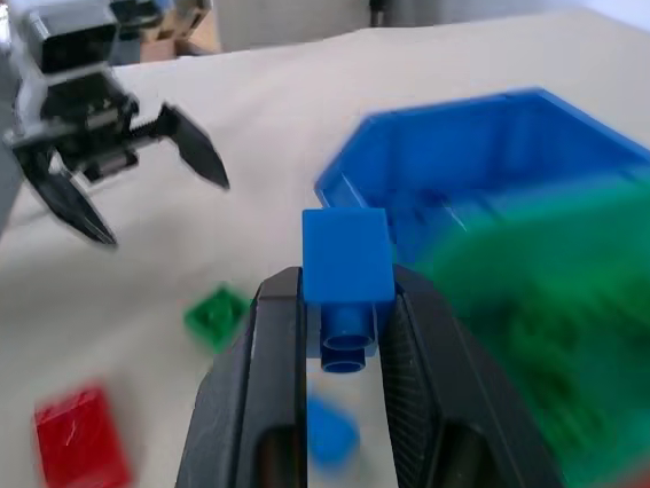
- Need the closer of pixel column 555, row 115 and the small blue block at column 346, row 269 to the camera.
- The small blue block at column 346, row 269
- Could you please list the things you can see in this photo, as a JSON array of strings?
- ["blue block held in the gripper", "black gripper fingers", "second robot gripper", "blue bin", "green bin", "red block", "green block", "blue object on the table", "light-coloured table"]
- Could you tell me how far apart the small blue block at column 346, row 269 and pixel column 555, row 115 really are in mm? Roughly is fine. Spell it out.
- Three hundred millimetres
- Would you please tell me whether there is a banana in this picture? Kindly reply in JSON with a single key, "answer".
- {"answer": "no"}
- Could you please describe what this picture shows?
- A black gripper holds a blue toy block above a light-coloured table with blue and green bins, a few colourful pieces, and another robot gripper at the upper left.
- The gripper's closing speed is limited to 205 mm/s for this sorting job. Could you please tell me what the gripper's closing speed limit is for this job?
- 205 mm/s
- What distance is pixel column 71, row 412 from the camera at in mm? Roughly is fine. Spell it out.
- Two hundred thirteen millimetres
